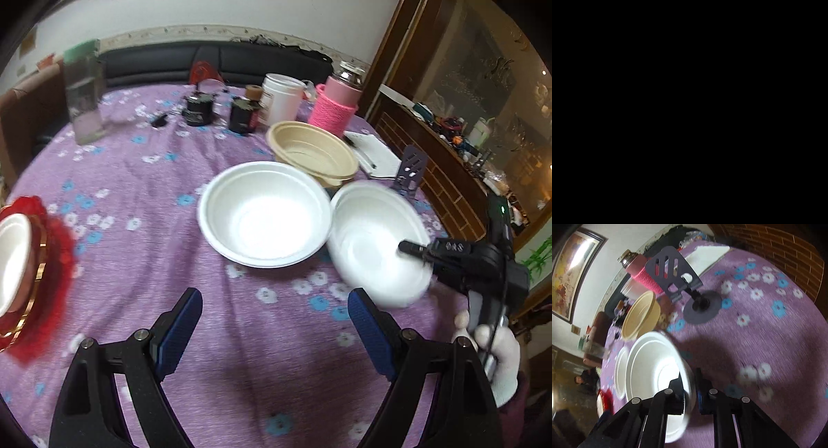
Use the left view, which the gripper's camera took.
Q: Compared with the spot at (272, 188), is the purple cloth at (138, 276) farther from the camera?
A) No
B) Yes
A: A) No
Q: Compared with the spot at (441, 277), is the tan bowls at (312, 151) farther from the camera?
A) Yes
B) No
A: A) Yes
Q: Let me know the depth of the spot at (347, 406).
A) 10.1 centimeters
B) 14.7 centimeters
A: B) 14.7 centimeters
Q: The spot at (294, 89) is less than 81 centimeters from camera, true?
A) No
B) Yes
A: B) Yes
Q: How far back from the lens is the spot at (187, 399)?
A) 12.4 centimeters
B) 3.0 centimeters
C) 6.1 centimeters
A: A) 12.4 centimeters
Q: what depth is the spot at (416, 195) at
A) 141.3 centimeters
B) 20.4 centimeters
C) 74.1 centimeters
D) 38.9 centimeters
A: D) 38.9 centimeters
